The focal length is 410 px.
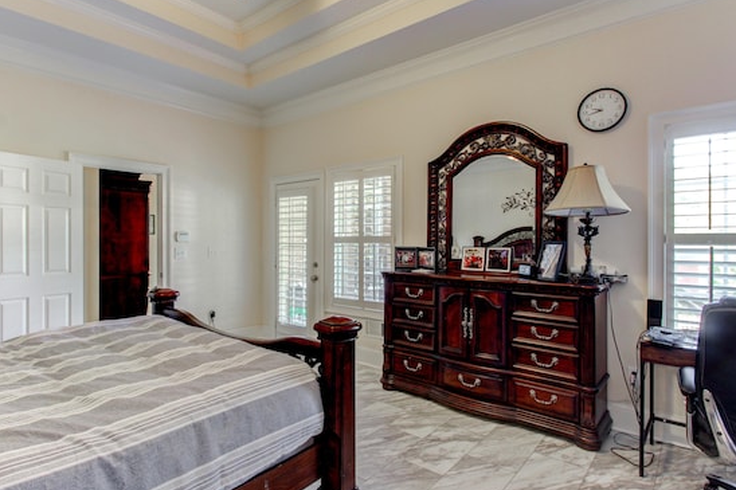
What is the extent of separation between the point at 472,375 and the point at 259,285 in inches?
131

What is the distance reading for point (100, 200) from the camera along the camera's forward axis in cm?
502

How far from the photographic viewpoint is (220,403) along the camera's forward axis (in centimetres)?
150

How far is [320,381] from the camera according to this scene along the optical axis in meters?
1.90

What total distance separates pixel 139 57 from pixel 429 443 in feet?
13.3

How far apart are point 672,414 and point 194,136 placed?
16.7 ft

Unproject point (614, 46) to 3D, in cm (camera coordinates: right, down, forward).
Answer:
(172, -139, 290)

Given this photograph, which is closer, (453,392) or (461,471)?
(461,471)

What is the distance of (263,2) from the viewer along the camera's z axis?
11.8ft

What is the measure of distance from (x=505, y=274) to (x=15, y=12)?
4175 mm

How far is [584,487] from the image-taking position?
7.13ft

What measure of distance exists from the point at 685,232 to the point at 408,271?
1.94 meters

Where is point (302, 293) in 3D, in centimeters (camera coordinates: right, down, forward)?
(-79, 59, 501)

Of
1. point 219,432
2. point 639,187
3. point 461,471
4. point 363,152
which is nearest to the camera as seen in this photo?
point 219,432

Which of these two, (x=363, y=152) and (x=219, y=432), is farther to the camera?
(x=363, y=152)

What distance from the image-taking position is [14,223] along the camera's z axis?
11.1 feet

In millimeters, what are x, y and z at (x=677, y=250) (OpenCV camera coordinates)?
(2018, 36, 2710)

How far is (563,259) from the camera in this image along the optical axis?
2967 millimetres

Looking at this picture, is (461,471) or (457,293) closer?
(461,471)

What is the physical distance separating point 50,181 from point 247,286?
7.91 ft

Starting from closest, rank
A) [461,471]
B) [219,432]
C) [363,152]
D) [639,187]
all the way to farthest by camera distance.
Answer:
1. [219,432]
2. [461,471]
3. [639,187]
4. [363,152]

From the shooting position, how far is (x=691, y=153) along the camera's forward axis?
2.66m

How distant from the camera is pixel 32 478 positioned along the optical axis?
3.40 feet
